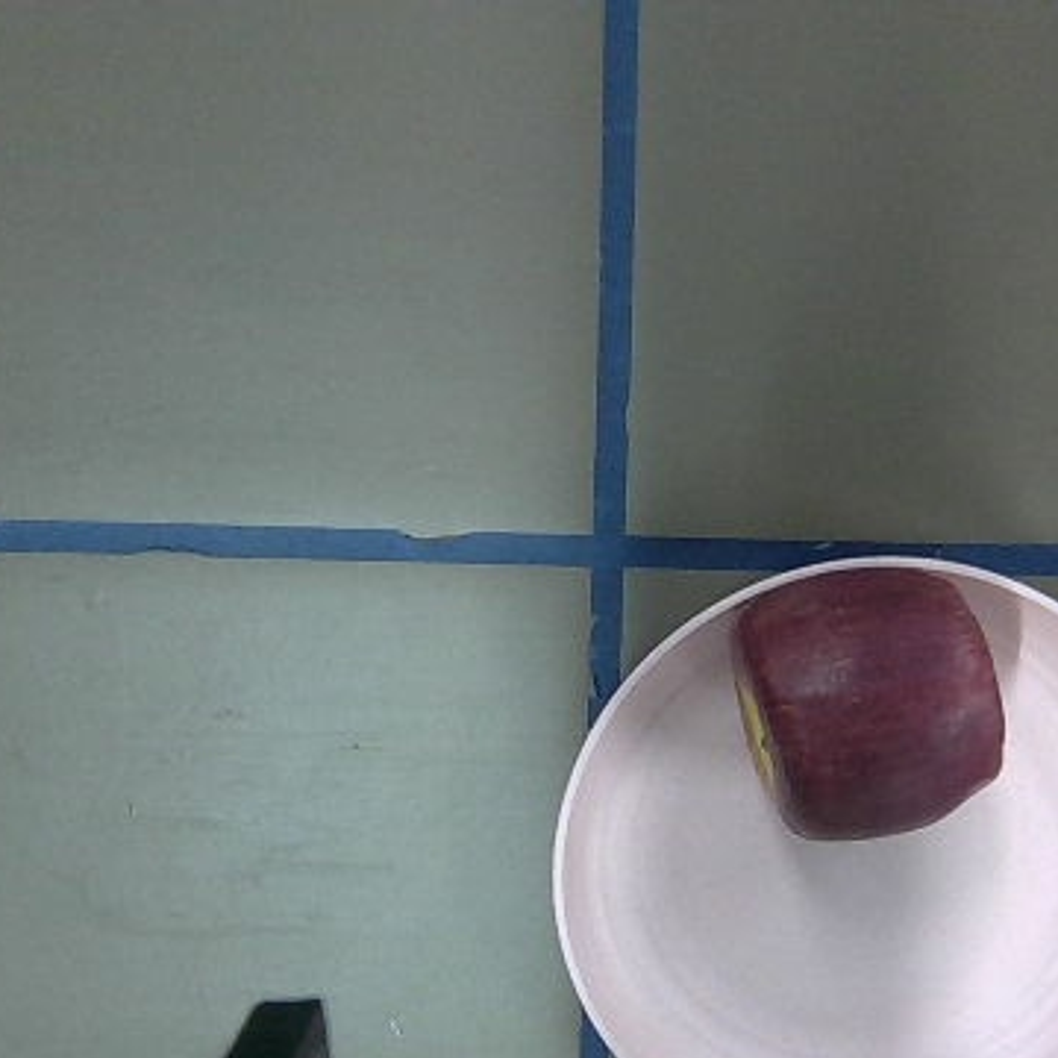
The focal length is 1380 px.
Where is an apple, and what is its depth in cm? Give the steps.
Pixel: (868, 692)
Edge pixels: (844, 571), (896, 833)
Size in pixels = √((896 − 844)² + (833 − 571)²) = 267 px
Physical size ≈ 7.2 cm
Depth = focal length × physical size / size in pixels = 1380 × 7.2 / 267 = 37.2 cm
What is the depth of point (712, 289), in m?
0.404
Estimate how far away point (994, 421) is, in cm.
41.3
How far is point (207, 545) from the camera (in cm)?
42.1
